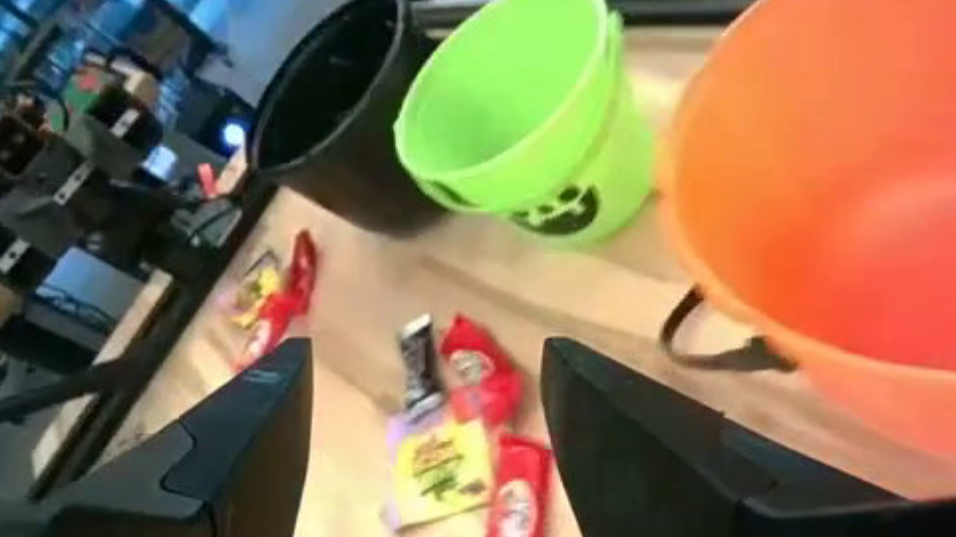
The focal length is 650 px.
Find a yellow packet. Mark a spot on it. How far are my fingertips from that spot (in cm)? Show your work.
Where the fingertips would meet: pixel (446, 374), depth ≈ 10.9 cm
Yellow packet: pixel (440, 464), depth ≈ 38.2 cm
Forward = object depth - fingertip depth = 38.2 - 10.9 = 27.3 cm
Right of the fingertips ≈ 2.3 cm
Down from the fingertips ≈ 10.0 cm
Total distance = sqrt(forward^2 + right^2 + down^2) = sqrt(27.3^2 + 2.3^2 + 10.0^2) = 29.2 cm
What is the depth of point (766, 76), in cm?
25.3
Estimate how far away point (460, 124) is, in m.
0.453
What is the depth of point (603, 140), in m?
0.350
